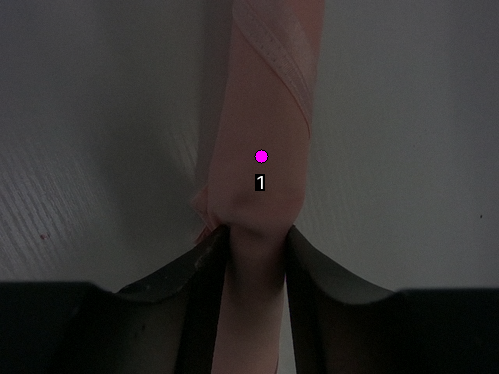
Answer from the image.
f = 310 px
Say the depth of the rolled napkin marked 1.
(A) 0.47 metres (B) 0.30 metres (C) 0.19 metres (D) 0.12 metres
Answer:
D
